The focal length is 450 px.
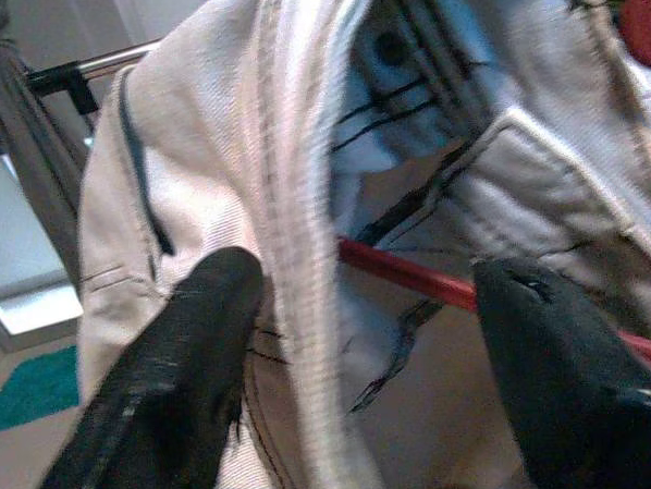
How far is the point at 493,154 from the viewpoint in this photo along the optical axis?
3.92 inches

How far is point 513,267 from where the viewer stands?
0.09m

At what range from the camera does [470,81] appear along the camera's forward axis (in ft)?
0.32

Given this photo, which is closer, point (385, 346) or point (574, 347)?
point (574, 347)

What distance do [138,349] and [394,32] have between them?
0.08 m

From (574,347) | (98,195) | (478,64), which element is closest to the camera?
(574,347)

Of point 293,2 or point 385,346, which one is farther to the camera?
point 385,346

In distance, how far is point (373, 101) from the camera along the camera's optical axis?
0.10 metres

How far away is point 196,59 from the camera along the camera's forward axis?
0.10 m

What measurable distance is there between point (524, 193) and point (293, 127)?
5.7cm

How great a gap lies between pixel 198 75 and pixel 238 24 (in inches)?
0.62

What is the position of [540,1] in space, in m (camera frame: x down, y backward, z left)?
(-0.052, -0.092, -0.046)

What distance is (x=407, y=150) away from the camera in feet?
0.35

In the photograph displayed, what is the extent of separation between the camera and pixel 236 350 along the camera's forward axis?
0.08 metres

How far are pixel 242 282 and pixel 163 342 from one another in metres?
0.02

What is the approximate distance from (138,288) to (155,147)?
0.04m

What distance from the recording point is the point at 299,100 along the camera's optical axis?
0.08 m

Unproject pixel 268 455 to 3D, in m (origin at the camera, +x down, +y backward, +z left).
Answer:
(0.053, -0.111, 0.014)

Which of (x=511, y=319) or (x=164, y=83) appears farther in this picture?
(x=164, y=83)

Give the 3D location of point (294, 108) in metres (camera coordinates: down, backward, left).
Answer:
(-0.024, -0.078, 0.006)

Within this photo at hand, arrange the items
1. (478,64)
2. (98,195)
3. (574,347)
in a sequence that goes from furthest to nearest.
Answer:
(98,195) → (478,64) → (574,347)

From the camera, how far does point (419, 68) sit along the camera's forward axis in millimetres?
98

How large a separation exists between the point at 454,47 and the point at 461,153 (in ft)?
0.08
